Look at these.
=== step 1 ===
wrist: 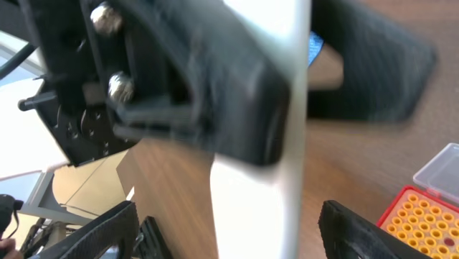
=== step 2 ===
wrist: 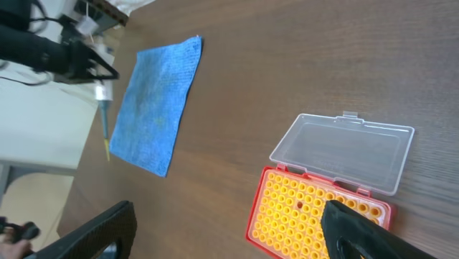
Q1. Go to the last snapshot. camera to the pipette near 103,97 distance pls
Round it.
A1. 0.51 meters or so.

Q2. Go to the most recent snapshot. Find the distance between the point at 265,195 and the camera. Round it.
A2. About 0.26 meters.

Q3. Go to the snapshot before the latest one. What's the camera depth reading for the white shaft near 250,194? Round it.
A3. About 0.06 meters from the camera.

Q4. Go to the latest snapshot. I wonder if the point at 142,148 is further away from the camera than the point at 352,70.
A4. Yes

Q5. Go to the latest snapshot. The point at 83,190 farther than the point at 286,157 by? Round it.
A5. The point at 83,190 is farther by 0.41 meters.

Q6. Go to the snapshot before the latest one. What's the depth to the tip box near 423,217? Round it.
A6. It's 0.22 meters away.

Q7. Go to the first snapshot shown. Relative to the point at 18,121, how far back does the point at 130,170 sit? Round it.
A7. That's about 0.61 meters.

